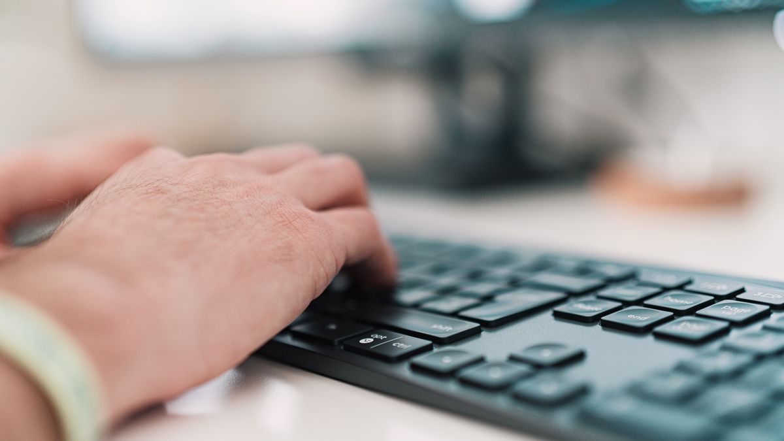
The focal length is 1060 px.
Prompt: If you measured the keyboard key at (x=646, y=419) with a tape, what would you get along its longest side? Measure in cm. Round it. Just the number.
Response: 3

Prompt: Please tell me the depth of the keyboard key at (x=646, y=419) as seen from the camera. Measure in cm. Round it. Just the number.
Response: 24

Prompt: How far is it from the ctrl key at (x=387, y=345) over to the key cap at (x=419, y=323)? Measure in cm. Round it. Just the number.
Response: 2

